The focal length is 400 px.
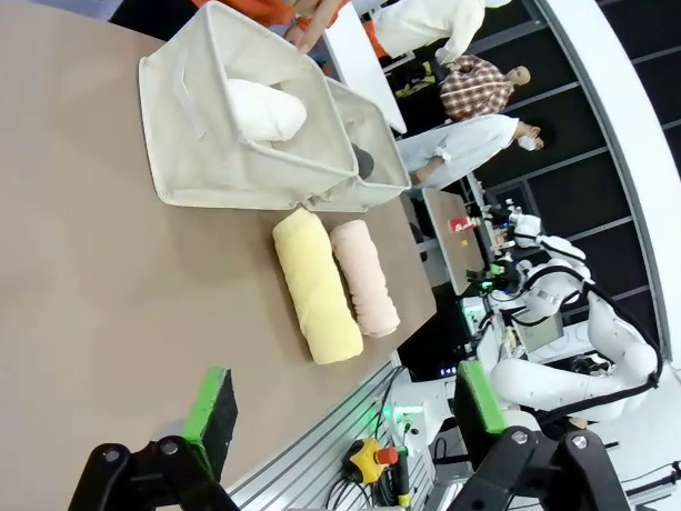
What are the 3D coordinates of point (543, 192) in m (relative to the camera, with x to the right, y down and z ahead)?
(2.308, -0.721, 4.140)

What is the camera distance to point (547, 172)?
4090mm

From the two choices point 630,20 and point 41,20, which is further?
point 630,20

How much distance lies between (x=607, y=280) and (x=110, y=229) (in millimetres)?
4716

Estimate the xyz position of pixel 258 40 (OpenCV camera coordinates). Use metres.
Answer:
(-0.116, -0.304, 0.506)

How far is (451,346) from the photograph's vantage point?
2.124 metres

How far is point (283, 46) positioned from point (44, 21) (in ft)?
1.141

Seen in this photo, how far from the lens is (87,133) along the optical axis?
1.173ft

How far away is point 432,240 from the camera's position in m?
2.075

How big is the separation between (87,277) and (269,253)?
0.289 metres

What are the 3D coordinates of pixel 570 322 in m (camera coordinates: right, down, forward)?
(2.474, 0.712, 3.801)

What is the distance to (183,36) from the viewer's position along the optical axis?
405 mm

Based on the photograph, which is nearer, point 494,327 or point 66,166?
point 66,166

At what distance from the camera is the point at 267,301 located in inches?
21.19

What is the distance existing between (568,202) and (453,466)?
308.3cm

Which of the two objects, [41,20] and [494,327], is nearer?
[41,20]

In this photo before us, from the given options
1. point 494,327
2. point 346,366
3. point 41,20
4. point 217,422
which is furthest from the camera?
point 494,327

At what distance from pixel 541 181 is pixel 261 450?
4534 mm

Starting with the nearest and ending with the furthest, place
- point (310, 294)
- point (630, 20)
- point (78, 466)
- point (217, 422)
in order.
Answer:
1. point (217, 422)
2. point (78, 466)
3. point (310, 294)
4. point (630, 20)

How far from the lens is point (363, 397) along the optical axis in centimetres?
95.3

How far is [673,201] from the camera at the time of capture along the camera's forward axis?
3.166m

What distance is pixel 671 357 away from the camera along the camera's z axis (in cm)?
321.9

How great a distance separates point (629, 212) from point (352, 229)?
429.8 centimetres
